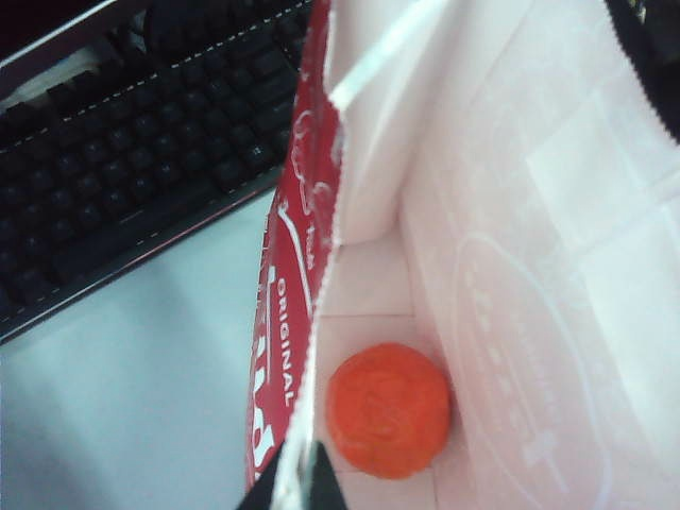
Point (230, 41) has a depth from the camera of 37.8 cm.
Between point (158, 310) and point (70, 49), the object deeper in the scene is point (158, 310).
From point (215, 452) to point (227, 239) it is 14.9 cm.
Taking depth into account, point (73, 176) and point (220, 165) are 9.9 cm apart.
